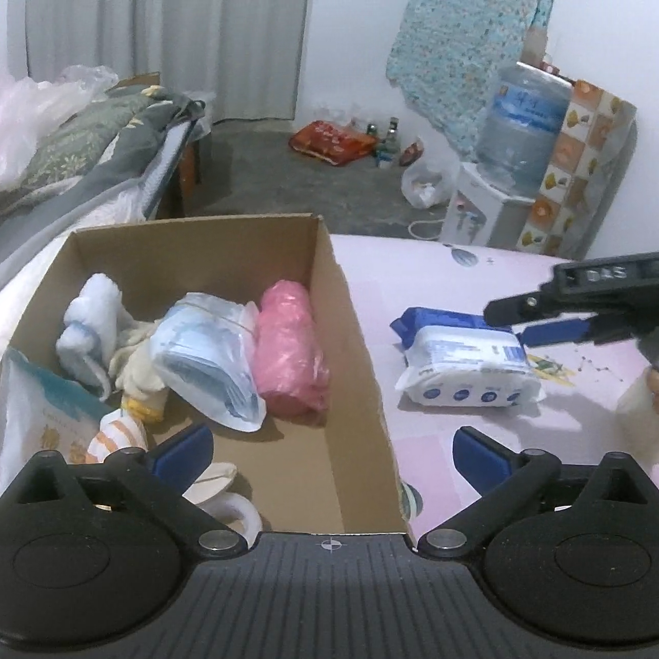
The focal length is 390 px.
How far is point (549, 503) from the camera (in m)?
0.077
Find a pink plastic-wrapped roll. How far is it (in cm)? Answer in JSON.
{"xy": [290, 371], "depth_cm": 26.8}
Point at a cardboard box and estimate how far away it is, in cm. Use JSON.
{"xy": [330, 478], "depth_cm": 26.1}
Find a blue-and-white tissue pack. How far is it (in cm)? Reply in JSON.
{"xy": [464, 362], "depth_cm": 28.3}
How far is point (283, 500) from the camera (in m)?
0.246
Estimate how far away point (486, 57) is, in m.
1.161
